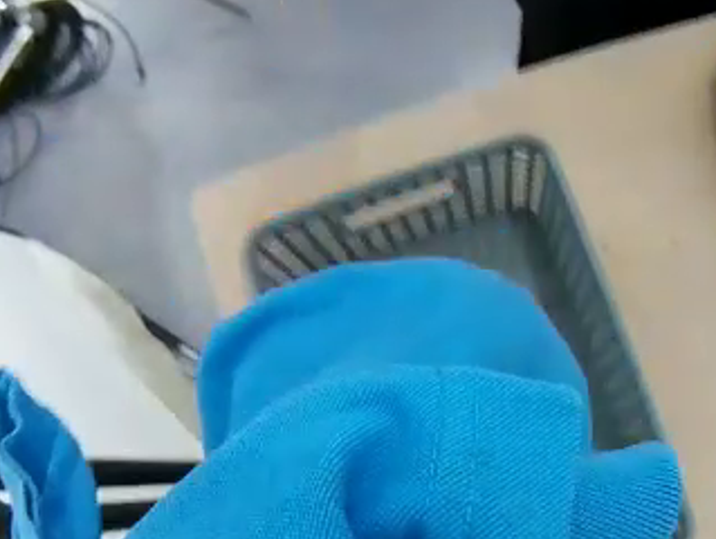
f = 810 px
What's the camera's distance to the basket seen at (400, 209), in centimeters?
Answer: The camera is 59.3 centimeters from the basket seen at (400, 209).
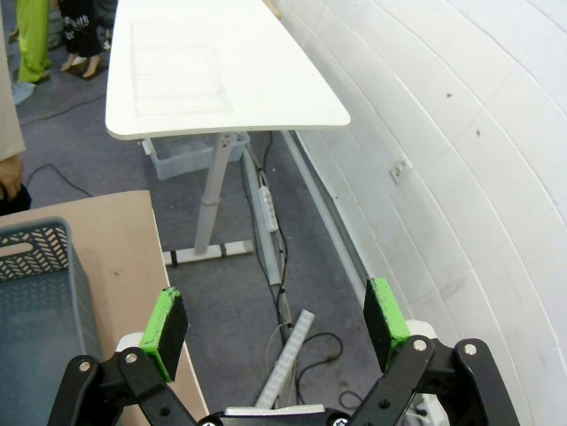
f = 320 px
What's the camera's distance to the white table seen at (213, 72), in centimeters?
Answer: The camera is 76.0 centimeters from the white table seen at (213, 72).
